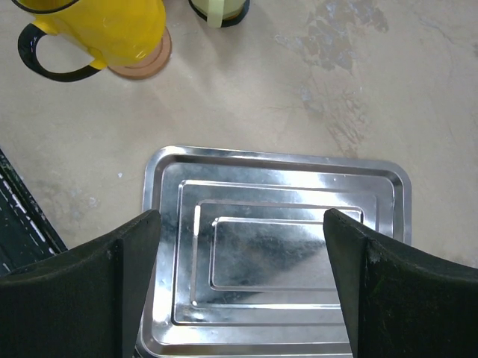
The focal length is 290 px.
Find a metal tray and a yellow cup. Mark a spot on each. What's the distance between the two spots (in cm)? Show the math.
Metal tray: at (243, 286), depth ≈ 36.6 cm
Yellow cup: at (118, 31), depth ≈ 22.4 cm
Gap across the image ≈ 26.5 cm
Depth gap = 36.6 - 22.4 = 14.2 cm
Total distance = √(gap across the image² + depth gap²) = √(26.5² + 14.2²) = 30.1 cm
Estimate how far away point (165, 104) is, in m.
0.370
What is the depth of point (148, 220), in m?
0.129
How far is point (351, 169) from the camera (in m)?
0.392
